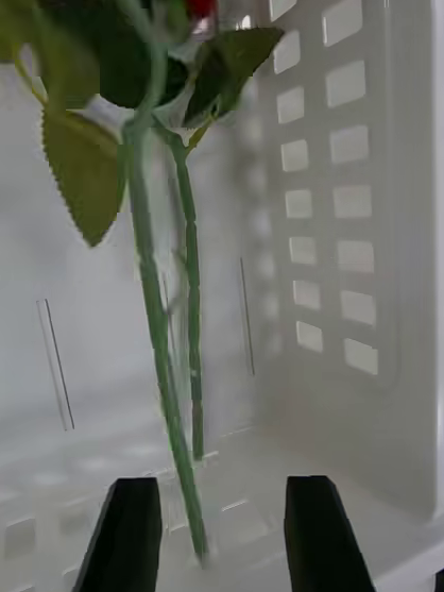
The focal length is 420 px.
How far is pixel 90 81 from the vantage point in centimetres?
18.5

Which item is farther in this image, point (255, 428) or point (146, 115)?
point (255, 428)

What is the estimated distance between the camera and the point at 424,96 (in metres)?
0.15

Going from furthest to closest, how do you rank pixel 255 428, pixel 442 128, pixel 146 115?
pixel 255 428, pixel 146 115, pixel 442 128

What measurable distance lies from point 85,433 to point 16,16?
7.81 inches

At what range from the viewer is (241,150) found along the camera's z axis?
0.23 meters

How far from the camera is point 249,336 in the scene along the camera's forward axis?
0.25m

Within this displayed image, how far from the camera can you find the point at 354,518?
0.20 meters

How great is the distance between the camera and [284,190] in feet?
0.75

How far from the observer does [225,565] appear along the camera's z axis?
0.18m

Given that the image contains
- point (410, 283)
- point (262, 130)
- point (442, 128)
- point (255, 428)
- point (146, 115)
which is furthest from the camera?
point (255, 428)

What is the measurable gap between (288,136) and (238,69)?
0.136ft

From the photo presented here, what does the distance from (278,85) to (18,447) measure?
0.23 meters

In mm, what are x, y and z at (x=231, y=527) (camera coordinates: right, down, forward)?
(4, 108, 198)

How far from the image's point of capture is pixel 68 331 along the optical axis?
20.9 cm

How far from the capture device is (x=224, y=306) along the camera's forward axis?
24.1cm

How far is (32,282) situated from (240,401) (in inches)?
5.41

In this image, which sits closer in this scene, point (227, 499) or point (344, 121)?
point (344, 121)

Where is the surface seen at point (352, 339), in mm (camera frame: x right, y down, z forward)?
(65, 22, 209)

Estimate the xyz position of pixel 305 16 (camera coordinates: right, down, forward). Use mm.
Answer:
(38, -128, 186)

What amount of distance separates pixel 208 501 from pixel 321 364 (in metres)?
0.09
